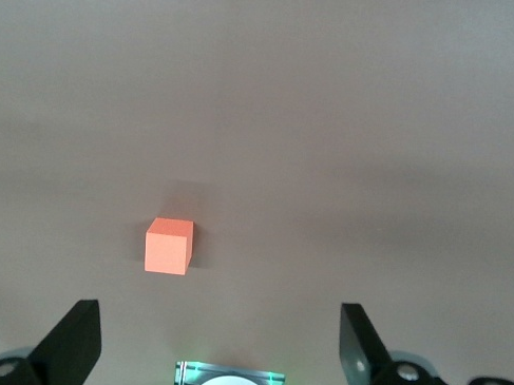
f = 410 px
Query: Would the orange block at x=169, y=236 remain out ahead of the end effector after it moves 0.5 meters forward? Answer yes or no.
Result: no
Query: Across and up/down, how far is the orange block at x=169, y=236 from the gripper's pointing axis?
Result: 10.3 centimeters to the left, then 9.8 centimeters down
